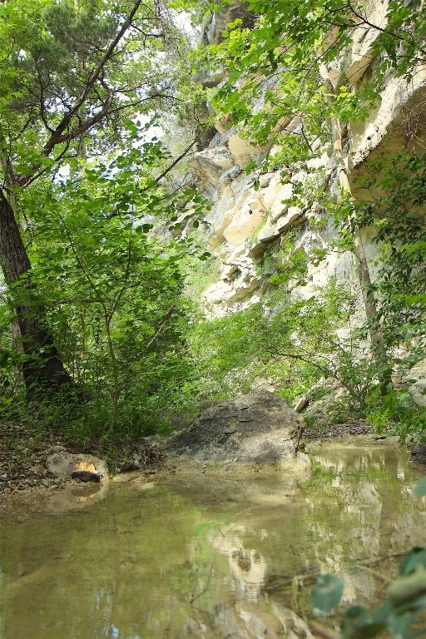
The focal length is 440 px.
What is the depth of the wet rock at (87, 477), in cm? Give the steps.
Endpoints: (71, 473), (100, 479)
Real size ≈ 30.9 cm
Size in the image = sqrt((100 - 71)^2 + (479 - 473)^2) = 30 px
Depth = focal length * real size / size in the image = 440 * 30.9 / 30 = 453.2 cm
